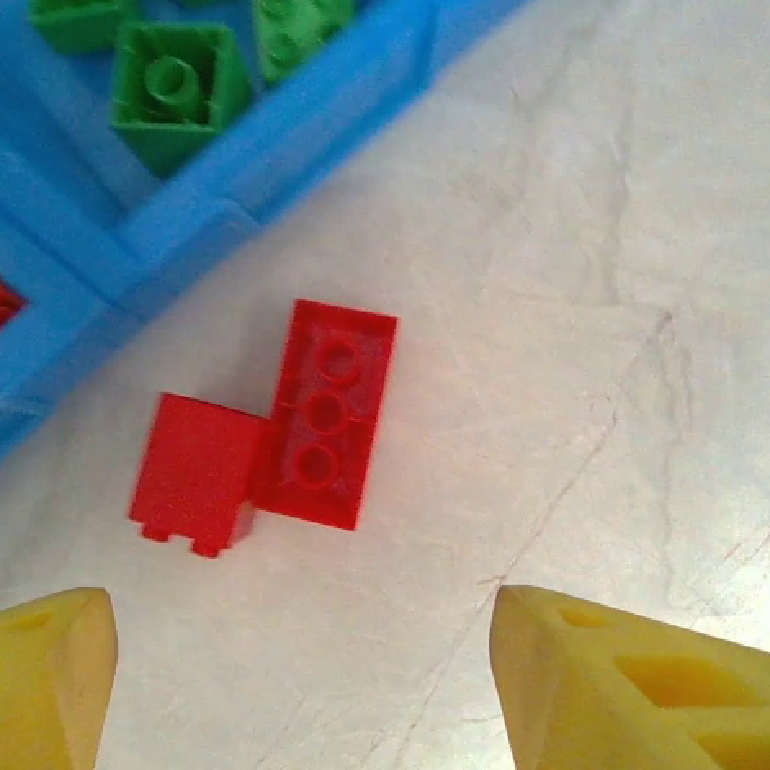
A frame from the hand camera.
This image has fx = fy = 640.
<question>Depth of the longer red brick at (x=326, y=414) from the viewer?
(A) 19 centimetres (B) 5 centimetres (C) 10 centimetres (D) 37 centimetres</question>
<answer>A</answer>
<question>Ignore everything else; how wide is the square red brick at (x=200, y=473)?
(A) 6 centimetres (B) 3 centimetres (C) 2 centimetres</question>
<answer>B</answer>
<question>Find the depth of the blue tray at (x=259, y=167).
(A) 28 centimetres (B) 17 centimetres</question>
<answer>B</answer>
